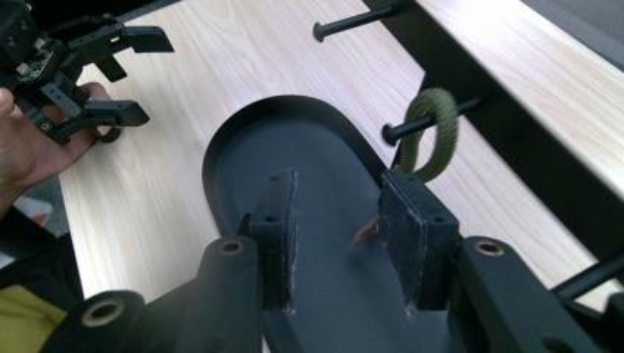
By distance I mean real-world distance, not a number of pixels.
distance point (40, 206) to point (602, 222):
1287 mm.
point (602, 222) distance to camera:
97 mm.
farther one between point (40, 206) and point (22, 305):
Point (40, 206).
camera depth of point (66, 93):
249 mm.
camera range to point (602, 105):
338 mm.
